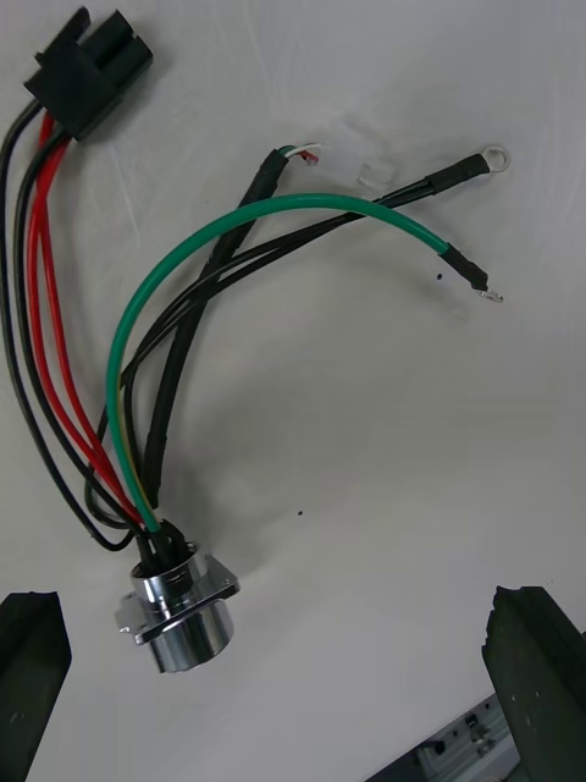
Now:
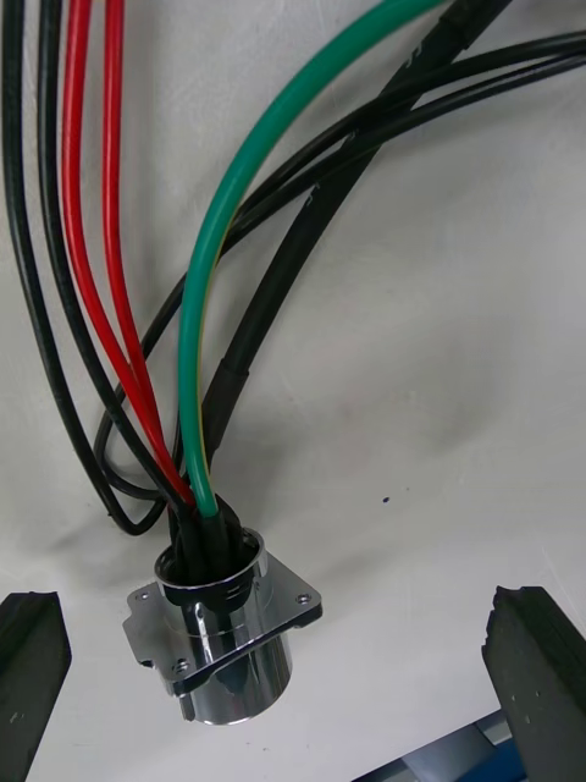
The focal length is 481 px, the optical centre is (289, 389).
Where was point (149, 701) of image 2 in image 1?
[159, 692]
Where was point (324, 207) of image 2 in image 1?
[185, 337]
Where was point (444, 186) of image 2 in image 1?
[259, 310]
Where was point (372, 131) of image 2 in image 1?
[202, 294]
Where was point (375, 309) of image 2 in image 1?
[239, 387]
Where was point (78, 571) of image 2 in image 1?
[87, 586]
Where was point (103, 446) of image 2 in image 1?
[88, 497]
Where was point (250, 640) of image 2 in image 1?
[187, 610]
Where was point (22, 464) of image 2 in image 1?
[40, 515]
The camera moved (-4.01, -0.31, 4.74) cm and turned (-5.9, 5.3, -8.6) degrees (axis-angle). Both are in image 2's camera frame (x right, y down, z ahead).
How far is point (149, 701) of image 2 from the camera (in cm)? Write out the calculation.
Same point in image 1: (159, 692)
Lens distortion: too large to triangulate
Depth by eye: about 13.2 cm
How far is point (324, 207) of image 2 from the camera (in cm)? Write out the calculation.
Same point in image 1: (185, 337)
Lens distortion: small
With the camera's turn undone = (185, 337) rotated by (5.9, -5.3, 8.6) degrees = (148, 265)
Shift in x = 148 - 324 = -176 px
Pixels from centre = 148 - 289 = -141 px
Depth = (focal length * move right - pixels from centre * move ahead) / shift = (481 * (-4.01) - (-141) * 4.74) / (-176) = (-1928.81 - (-668.34)) / (-176) = -1260.47 / (-176) = 7.2 cm
